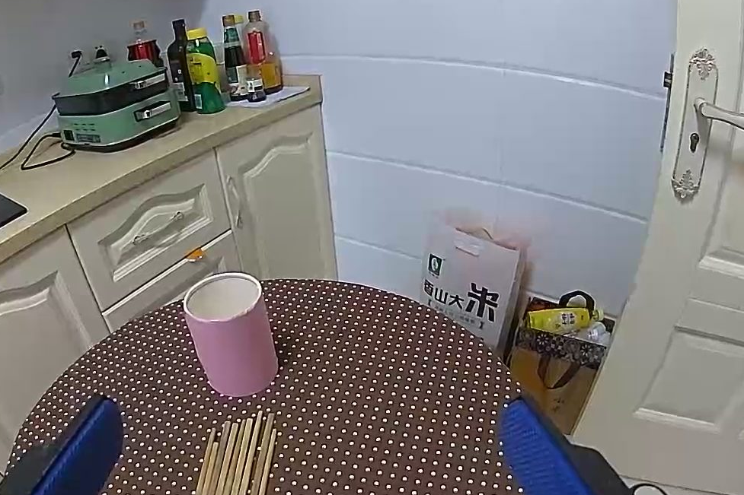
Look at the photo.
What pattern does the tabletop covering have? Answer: Light dots on dark brown
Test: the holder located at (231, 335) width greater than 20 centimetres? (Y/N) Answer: N
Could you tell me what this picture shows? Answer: It shows a kitchen with a pink cup and a bunch of thin wooden sticks on a round table, a counter with bottles and a green appliance, and bags on the floor near a white door.
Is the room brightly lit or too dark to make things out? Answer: Brightly lit
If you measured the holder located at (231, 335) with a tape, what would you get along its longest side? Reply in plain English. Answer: I make the holder located at (231, 335) about 13.1 centimetres.
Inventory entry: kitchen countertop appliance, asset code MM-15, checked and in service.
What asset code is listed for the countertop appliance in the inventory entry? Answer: MM-15
